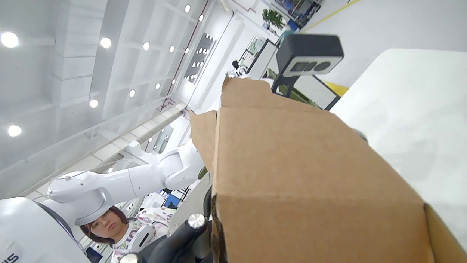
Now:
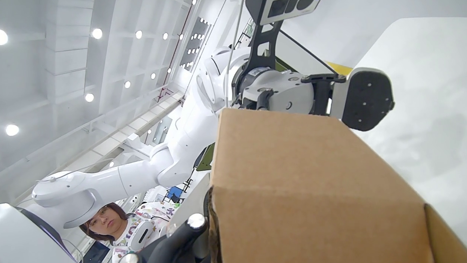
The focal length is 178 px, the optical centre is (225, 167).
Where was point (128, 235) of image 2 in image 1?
[128, 238]
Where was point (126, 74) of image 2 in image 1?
[131, 83]
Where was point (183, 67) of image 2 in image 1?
[187, 79]
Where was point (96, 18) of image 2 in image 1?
[105, 28]
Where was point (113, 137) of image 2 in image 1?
[114, 143]
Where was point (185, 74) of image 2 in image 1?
[189, 86]
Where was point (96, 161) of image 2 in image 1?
[96, 166]
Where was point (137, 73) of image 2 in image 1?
[142, 83]
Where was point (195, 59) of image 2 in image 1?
[199, 72]
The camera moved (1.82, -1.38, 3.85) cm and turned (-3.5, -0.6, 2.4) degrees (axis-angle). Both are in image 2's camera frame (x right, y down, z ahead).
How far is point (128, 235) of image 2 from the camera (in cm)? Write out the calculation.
Match in image 1: (128, 238)
Lens distortion: small
With the camera's turn undone = (128, 238) rotated by (3.5, 0.6, -2.4) degrees = (135, 229)
Disparity in x = 135 − 128 = 7 px, too small to triangulate
Estimated depth ≈ 86.7 cm
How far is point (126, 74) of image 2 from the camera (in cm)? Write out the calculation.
Match in image 1: (131, 83)
Lens distortion: small
With the camera's turn undone = (131, 83) rotated by (3.5, 0.6, -2.4) degrees = (127, 74)
Disparity in x = 127 − 126 = 1 px, too small to triangulate
Estimated depth ≈ 481.6 cm
